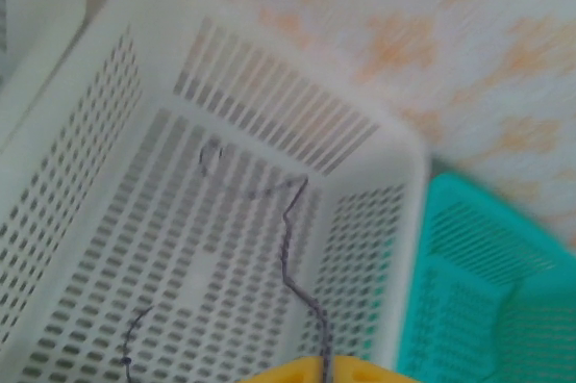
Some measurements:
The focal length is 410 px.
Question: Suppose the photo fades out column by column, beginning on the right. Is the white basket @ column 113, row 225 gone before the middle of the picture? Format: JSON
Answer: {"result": "no"}

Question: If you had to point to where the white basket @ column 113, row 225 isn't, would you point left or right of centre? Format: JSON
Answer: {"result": "right"}

